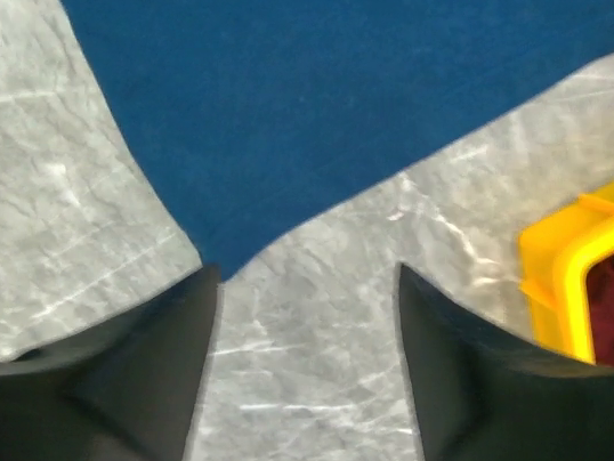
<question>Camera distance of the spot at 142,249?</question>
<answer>~23.6 centimeters</answer>
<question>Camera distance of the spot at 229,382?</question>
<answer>~28.1 centimeters</answer>
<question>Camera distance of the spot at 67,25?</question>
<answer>~19.2 centimeters</answer>
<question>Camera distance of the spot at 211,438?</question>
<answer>~29.2 centimeters</answer>
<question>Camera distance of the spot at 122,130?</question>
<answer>~21.3 centimeters</answer>
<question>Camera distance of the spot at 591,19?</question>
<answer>~26.6 centimeters</answer>
